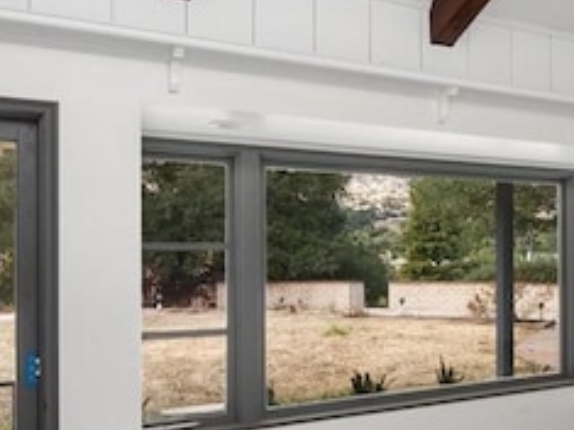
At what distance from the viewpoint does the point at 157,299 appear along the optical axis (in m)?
4.42

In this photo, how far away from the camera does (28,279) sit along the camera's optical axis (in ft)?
10.9

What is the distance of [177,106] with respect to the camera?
357 cm

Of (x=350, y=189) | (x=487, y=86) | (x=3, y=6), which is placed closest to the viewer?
(x=3, y=6)

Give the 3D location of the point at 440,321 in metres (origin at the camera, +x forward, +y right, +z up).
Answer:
(5.05, 1.02, -0.71)

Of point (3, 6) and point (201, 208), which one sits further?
point (201, 208)

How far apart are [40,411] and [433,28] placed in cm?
247

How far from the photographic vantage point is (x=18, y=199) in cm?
334

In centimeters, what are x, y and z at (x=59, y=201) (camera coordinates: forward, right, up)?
(330, -83, 4)

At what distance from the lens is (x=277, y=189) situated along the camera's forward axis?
4.67 m

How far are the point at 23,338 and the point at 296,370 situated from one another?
69.2 inches

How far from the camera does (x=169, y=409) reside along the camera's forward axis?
14.4 ft

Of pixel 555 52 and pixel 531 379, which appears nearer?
pixel 555 52

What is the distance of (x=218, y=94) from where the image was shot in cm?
360

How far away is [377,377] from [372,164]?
133 centimetres

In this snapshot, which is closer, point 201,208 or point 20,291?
point 20,291

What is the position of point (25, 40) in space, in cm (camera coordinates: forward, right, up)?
(330, -94, 65)

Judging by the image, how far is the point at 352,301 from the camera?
483 cm

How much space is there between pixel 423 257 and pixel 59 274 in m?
2.45

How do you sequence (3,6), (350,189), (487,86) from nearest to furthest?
(3,6)
(487,86)
(350,189)

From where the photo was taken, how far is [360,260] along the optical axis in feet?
15.9

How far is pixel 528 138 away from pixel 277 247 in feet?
5.23

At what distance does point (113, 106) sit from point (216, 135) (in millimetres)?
969
